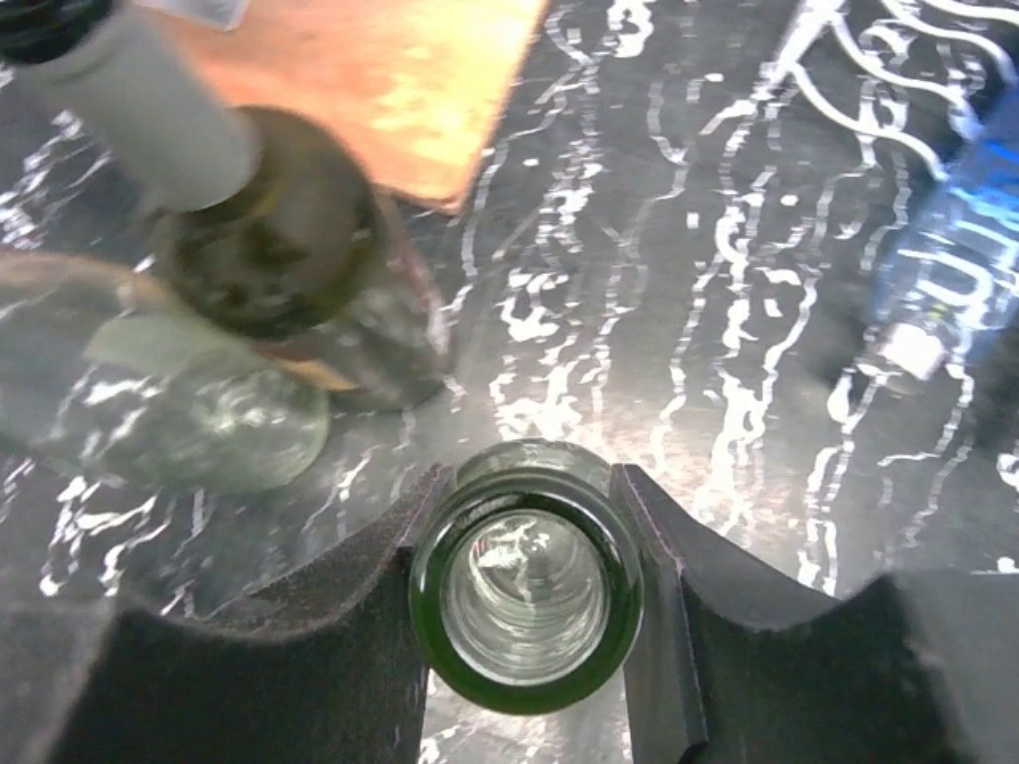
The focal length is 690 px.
Which one is less deep in the scene, the wine bottle near (287,255) or the silver cap near (901,358)? Answer in a sentence. The wine bottle is closest.
will need to grip the silver cap near (901,358), how wide is it
Tell me briefly. roughly 3.1cm
